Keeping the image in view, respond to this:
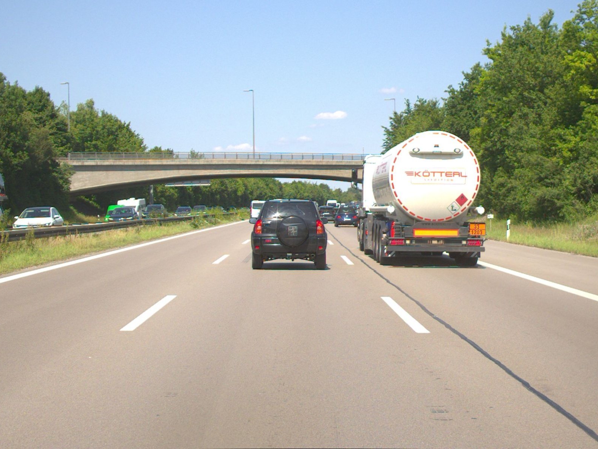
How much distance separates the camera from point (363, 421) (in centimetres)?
909

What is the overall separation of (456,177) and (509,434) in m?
22.3

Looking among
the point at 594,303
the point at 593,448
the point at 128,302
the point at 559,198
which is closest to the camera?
the point at 593,448

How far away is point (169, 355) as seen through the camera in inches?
504

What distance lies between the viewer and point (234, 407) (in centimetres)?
964

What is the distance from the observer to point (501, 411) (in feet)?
31.6

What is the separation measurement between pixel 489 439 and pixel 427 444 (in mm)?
501

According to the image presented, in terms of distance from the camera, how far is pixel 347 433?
8516 millimetres

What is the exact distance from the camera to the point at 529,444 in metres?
8.32

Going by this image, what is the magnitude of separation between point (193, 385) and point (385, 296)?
10.7 m

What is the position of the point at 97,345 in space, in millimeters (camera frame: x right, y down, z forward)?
(-2151, 1284, 13710)

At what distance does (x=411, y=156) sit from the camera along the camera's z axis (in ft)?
101

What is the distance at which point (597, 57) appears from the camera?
6641cm

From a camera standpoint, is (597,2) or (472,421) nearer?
(472,421)

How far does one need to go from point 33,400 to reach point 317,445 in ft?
9.00

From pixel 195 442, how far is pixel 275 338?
248 inches

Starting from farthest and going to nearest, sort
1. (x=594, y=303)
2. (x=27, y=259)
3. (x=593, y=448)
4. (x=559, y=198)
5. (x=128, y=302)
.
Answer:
1. (x=559, y=198)
2. (x=27, y=259)
3. (x=594, y=303)
4. (x=128, y=302)
5. (x=593, y=448)

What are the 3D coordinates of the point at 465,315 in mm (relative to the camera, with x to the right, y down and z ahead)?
(2369, 1275, 18166)

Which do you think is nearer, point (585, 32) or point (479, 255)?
point (479, 255)

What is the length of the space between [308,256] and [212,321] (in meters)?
12.1

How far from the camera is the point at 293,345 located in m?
13.8

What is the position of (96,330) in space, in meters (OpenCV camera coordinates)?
(-2.39, 1.25, 15.16)
